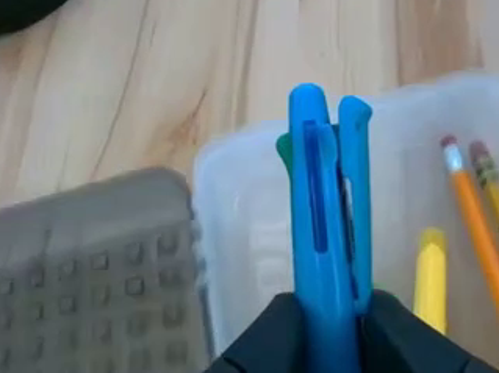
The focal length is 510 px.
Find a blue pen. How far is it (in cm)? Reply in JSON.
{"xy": [329, 178], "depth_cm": 10.1}
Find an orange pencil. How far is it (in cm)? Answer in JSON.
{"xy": [496, 275], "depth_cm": 17.9}
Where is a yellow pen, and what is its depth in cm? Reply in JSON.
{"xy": [485, 170], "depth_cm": 20.4}
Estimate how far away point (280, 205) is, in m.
0.23
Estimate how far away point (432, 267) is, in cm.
18.7
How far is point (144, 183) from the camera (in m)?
0.21
